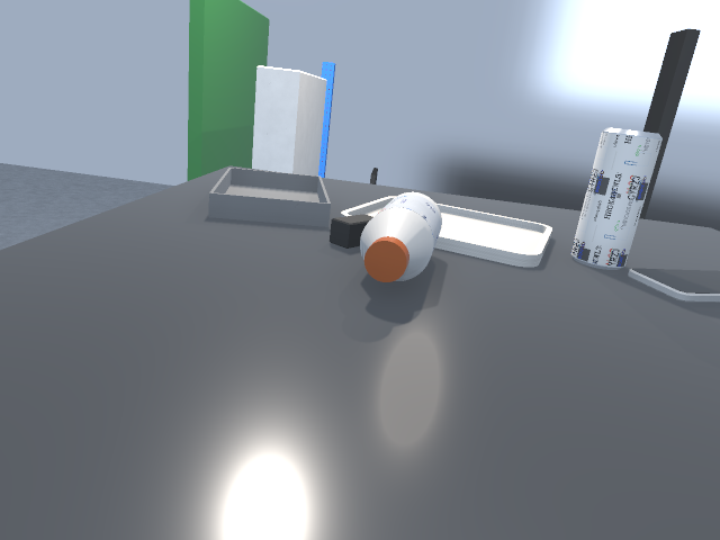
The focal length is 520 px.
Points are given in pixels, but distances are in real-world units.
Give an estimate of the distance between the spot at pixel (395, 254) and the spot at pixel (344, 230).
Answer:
12.9 cm
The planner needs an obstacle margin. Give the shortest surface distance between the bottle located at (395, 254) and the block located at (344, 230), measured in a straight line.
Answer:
0.6 cm
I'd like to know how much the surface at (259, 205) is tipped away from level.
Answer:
90°
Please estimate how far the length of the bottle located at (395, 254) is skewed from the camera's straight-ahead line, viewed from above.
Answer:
11°
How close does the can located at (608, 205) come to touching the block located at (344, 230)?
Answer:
20.3 cm
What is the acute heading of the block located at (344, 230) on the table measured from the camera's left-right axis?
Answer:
50°
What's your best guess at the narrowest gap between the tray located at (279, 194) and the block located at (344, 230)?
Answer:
4.2 cm
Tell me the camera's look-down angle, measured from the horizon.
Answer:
18°
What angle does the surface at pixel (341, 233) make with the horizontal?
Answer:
90°
